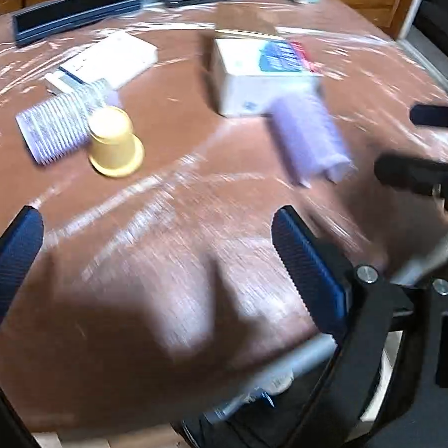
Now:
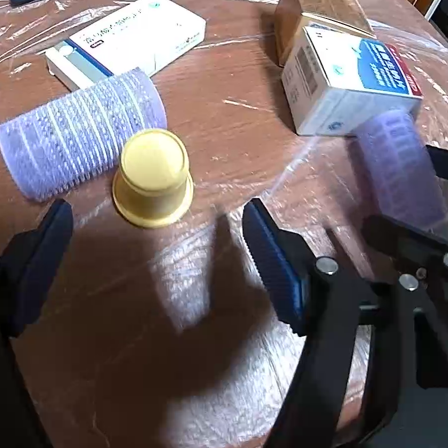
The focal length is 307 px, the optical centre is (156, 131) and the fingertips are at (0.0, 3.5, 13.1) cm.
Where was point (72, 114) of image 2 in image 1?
[62, 105]
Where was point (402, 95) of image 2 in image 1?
[299, 75]
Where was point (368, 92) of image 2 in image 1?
[266, 76]
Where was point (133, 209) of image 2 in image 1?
[101, 162]
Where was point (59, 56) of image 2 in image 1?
[54, 77]
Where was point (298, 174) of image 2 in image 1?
[222, 141]
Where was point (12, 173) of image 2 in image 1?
[27, 143]
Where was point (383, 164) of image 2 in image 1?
[290, 131]
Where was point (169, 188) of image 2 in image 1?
[121, 138]
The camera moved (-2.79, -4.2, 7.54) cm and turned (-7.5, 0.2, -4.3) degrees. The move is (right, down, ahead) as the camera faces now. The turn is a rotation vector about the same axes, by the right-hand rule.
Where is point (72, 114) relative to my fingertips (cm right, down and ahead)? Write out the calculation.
Same point in image 1: (62, 105)
Lens distortion: small
Corrected for the turn = (62, 105) rotated by (7.5, -0.2, 4.3) degrees = (63, 57)
Shift in y = 57 - 114 = -57 px
Pixels from centre = 57 - 131 = -74 px
Depth = (focal length × move down - pixels from centre × move ahead) / shift = (307 × (-4.2) - (-74) × 7.54) / (-57) = (-1289.4 - (-557.96)) / (-57) = -731.44 / (-57) = 12.8 cm
Right of the camera = (x - centre x) × depth / focal length = (72 - 156) × 12.8 / 307 = -3.5 cm
Down from the camera = (y - centre y) × depth / focal length = (114 - 131) × 12.8 / 307 = -0.7 cm
From the fingertips = (right, down, depth) - fingertips = (-3.5, -0.7, 12.8) - (0.0, 3.5, 13.1) = (-3.5, -4.2, -0.3) cm
Would the fingertips close on that exact spot? no
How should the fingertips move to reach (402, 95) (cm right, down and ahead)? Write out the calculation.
Same point in image 1: (299, 75)
Lens distortion: too large to triangulate
Estimated depth ≈ 12.9 cm
Right of the camera ≈ 13.7 cm
Down from the camera ≈ -2.0 cm
From the fingertips = (right, down, depth) - fingertips = (13.7, -2.0, 12.9) - (0.0, 3.5, 13.1) = (13.7, -5.5, -0.2) cm
Would the fingertips close on that exact spot? no
